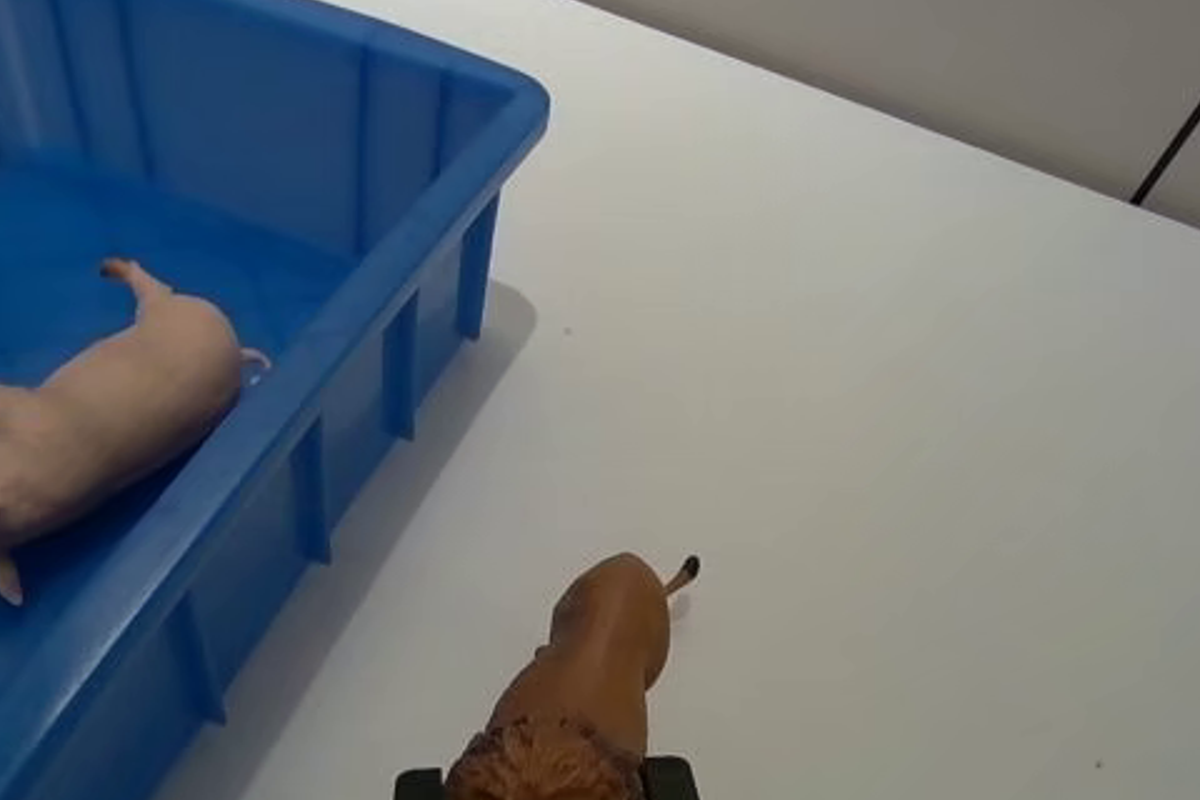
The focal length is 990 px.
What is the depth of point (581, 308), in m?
0.312
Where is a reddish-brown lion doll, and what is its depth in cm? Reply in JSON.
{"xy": [583, 673], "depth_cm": 16.8}
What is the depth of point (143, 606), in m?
0.143
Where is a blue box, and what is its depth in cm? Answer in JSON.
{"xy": [501, 131], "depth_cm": 23.4}
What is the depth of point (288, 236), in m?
0.305
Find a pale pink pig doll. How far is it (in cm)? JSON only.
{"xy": [73, 436], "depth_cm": 21.1}
